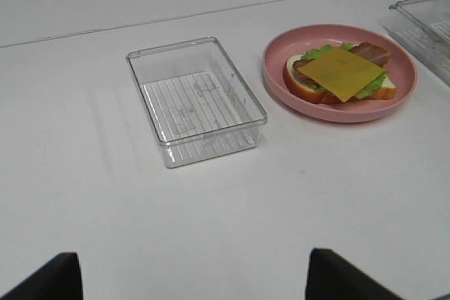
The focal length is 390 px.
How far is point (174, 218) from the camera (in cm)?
42.7
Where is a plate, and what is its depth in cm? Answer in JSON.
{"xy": [298, 40], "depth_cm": 62.5}
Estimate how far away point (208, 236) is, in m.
0.412
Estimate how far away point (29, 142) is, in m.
0.503
